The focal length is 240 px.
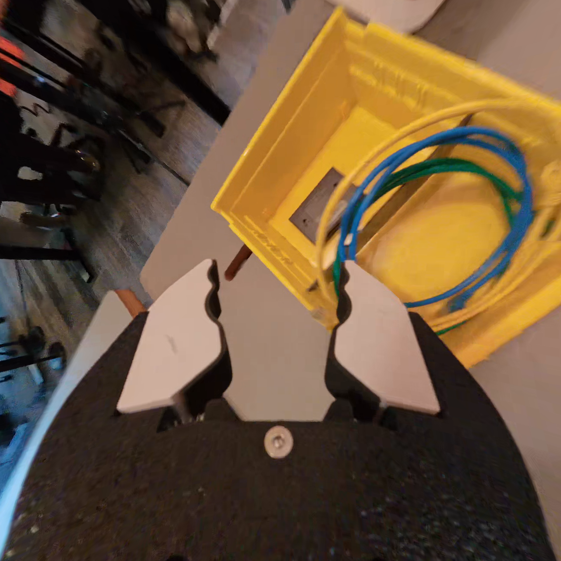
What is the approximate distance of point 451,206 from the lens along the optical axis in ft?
0.828

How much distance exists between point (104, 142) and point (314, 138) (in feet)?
6.640

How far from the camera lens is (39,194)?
1526 millimetres

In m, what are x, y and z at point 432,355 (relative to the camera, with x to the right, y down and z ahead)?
(0.047, 0.023, 0.072)

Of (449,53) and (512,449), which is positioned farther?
(449,53)

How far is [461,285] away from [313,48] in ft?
0.864

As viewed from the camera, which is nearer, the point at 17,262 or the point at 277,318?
the point at 277,318

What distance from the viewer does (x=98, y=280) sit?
175.7 centimetres

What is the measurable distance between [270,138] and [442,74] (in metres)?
0.152

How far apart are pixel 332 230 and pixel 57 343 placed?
2.765 meters

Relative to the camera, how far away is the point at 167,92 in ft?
4.575

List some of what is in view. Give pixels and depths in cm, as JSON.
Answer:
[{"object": "grey switch", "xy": [316, 206], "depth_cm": 29.3}, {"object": "yellow bin", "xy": [291, 127], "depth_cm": 25.5}]

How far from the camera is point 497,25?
23.6 cm

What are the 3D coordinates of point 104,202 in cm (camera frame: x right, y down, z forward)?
(-127.0, -56.1, 169.5)

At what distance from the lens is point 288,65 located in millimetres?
332

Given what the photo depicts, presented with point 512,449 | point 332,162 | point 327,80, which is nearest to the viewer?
point 512,449

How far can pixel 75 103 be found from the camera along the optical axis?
1.067 meters

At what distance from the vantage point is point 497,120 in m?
0.178
